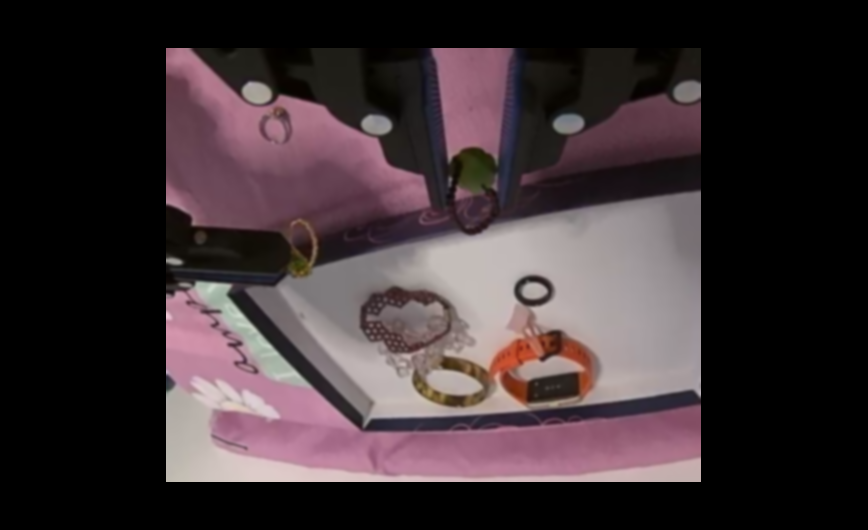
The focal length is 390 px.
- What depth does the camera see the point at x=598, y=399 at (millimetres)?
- 266 mm
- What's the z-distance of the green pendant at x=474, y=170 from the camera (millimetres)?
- 122 mm
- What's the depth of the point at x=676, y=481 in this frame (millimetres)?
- 260 mm
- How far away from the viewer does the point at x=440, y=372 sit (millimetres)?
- 299 mm
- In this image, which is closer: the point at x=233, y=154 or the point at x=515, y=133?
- the point at x=515, y=133
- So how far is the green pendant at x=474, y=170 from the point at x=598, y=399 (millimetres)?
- 224 mm
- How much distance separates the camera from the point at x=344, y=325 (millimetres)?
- 285 mm
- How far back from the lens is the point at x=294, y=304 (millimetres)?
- 283 mm
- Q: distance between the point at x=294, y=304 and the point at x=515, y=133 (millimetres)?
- 240 mm
